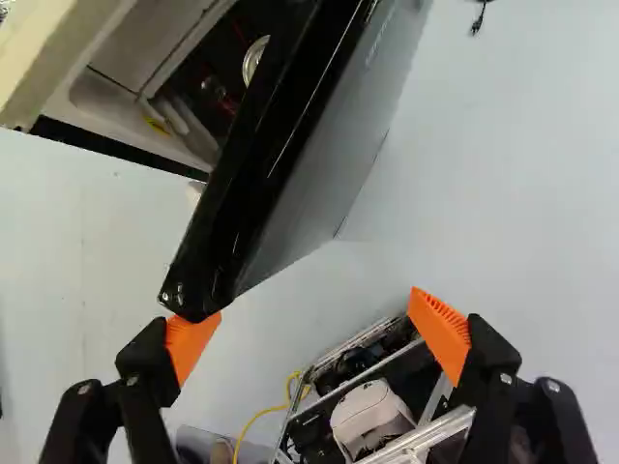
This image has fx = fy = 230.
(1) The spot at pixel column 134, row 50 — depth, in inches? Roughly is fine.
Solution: about 10 inches
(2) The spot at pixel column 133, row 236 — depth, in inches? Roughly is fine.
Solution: about 40 inches
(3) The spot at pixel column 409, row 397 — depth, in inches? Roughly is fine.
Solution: about 22 inches
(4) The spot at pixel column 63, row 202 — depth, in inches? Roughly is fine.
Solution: about 42 inches
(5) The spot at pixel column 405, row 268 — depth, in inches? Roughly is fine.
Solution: about 35 inches
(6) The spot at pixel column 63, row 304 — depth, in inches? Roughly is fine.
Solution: about 43 inches
